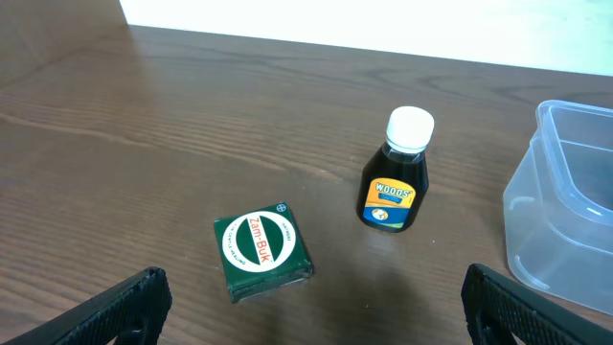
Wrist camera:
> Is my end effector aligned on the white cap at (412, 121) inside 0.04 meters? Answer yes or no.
No.
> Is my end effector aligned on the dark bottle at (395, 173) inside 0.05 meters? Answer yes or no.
No.
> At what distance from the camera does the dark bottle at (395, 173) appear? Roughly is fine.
About 0.24 meters.
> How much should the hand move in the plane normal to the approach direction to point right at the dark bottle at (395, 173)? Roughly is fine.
Move the gripper 0.07 meters right and 0.03 meters down.
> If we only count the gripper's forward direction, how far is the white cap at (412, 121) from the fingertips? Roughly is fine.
I'd say 0.14 meters.
